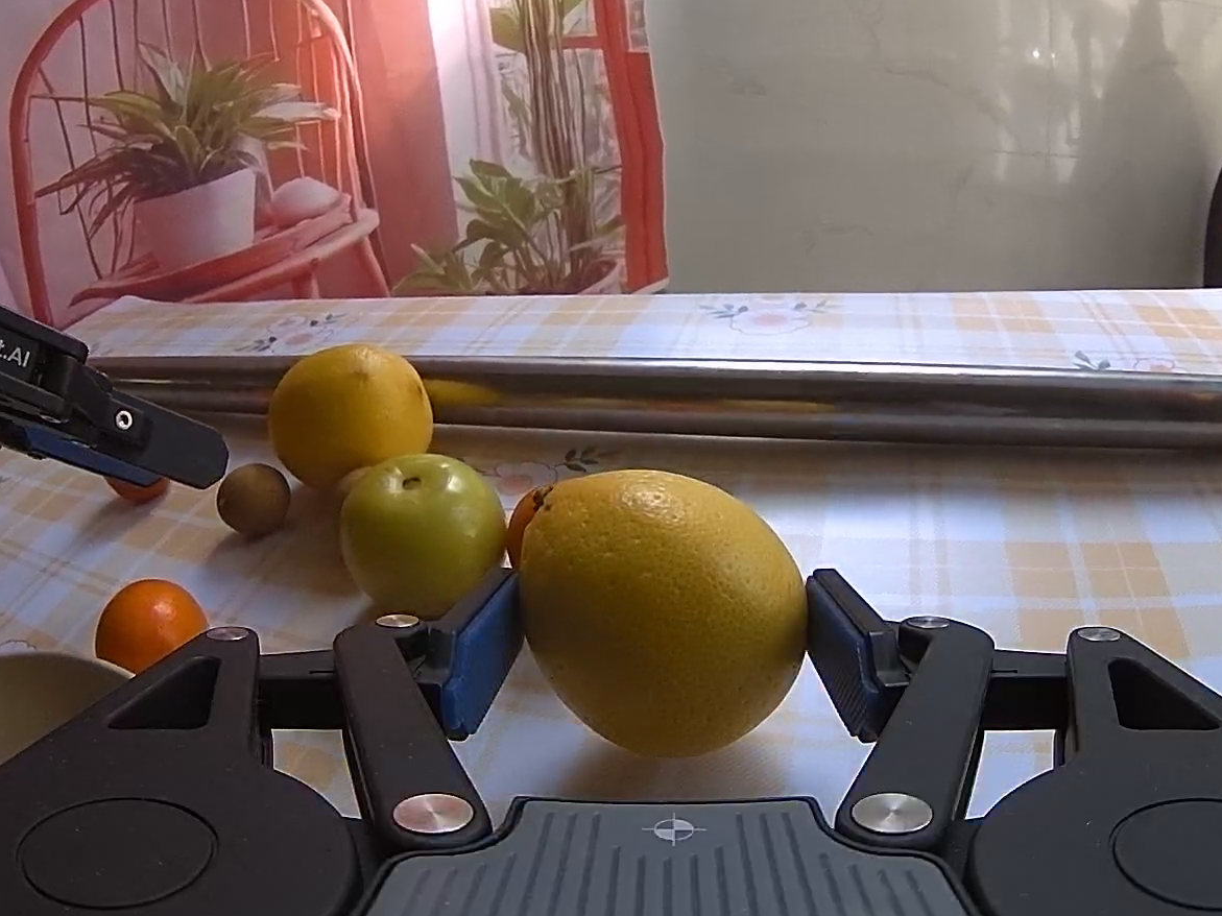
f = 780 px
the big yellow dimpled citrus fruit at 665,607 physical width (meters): 0.046
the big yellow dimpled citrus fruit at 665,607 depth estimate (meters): 0.114
